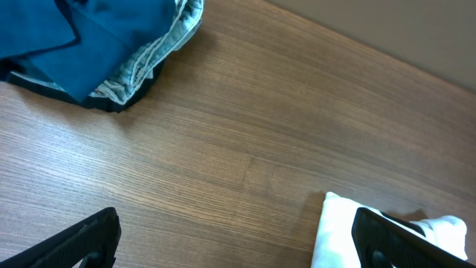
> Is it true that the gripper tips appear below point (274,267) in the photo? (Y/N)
N.
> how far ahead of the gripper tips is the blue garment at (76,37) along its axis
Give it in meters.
0.173 m.
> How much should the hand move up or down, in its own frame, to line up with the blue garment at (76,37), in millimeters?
55 mm up.
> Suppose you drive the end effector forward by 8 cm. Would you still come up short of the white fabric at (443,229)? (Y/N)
Y.
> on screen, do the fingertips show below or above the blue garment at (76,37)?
Below.
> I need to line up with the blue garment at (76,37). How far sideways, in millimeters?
153 mm left.
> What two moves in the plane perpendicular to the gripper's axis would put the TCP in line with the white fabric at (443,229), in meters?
0.280 m right and 0.188 m down.
